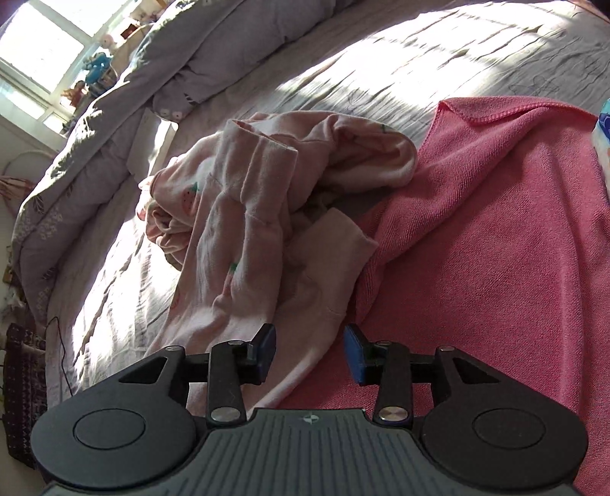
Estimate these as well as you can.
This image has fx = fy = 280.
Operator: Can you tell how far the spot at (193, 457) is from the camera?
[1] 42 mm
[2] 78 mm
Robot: [1] 42 mm
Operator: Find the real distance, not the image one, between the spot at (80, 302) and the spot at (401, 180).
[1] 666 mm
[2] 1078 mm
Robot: [1] 666 mm
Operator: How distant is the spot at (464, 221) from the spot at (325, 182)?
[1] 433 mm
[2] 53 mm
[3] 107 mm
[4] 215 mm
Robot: [3] 107 mm
